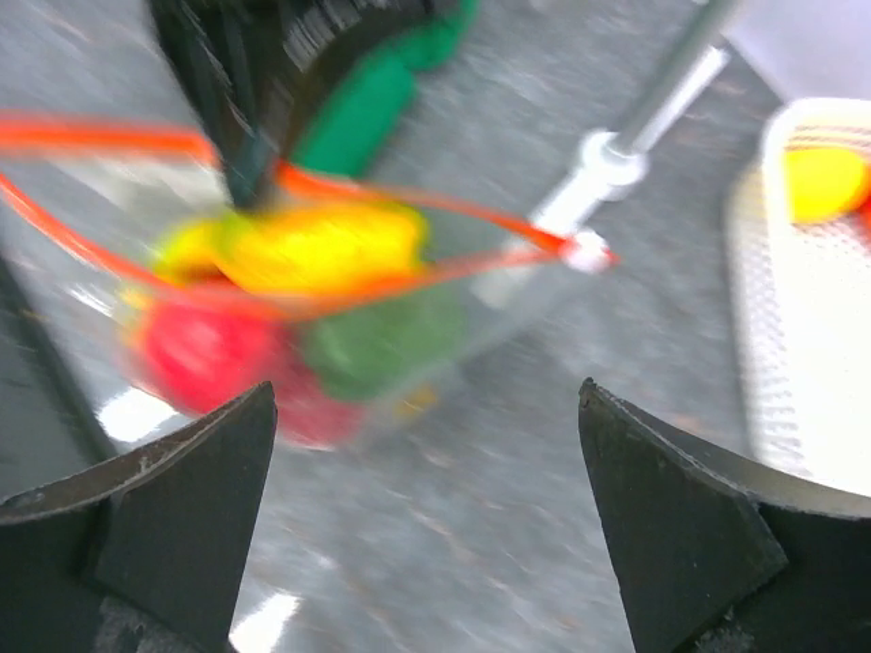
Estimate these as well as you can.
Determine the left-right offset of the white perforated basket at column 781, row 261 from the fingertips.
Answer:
27.3 centimeters right
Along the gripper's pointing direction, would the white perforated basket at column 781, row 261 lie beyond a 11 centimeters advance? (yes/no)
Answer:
yes
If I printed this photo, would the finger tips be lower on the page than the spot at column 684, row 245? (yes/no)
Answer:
yes
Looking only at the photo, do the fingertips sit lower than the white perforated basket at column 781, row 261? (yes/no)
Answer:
yes
